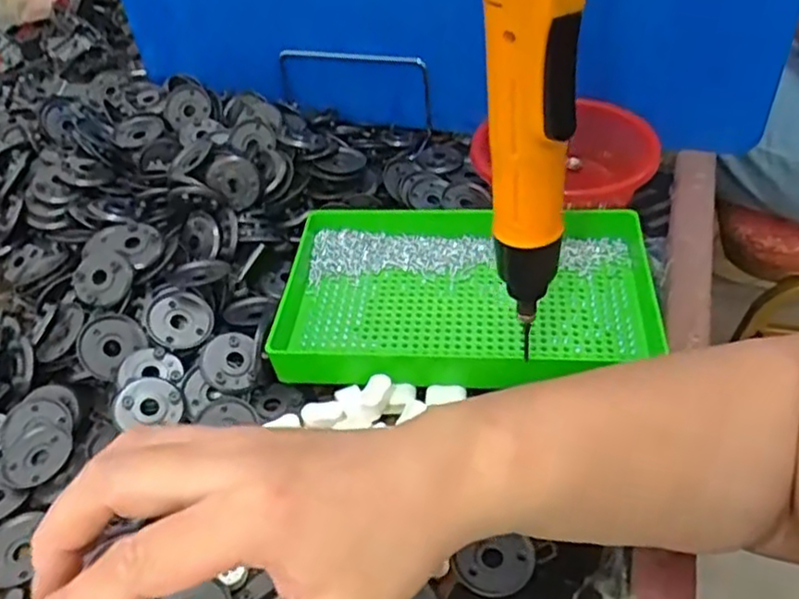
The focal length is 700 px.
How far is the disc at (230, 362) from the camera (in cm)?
45.6
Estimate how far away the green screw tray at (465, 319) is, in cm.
48.8
